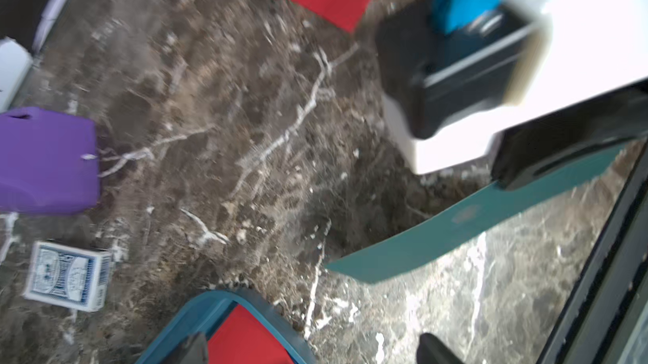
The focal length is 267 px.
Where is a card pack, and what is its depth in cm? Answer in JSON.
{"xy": [66, 277], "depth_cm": 31.8}
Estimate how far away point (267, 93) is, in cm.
32.8
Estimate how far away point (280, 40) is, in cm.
33.1
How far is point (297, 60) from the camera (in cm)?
32.6
